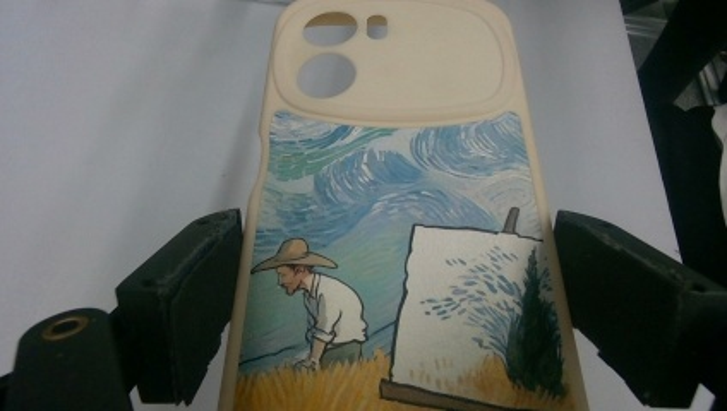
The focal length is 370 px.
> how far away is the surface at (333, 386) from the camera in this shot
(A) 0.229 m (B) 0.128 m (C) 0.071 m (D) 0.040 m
(C)
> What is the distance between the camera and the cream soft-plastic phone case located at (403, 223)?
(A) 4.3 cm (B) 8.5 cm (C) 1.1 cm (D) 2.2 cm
(B)
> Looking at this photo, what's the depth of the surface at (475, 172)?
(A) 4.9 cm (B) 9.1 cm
(B)
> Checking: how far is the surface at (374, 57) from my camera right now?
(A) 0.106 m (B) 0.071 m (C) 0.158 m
(A)
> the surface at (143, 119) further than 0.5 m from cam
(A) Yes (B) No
(B)
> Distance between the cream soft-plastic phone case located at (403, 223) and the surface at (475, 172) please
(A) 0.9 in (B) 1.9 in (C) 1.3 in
(A)
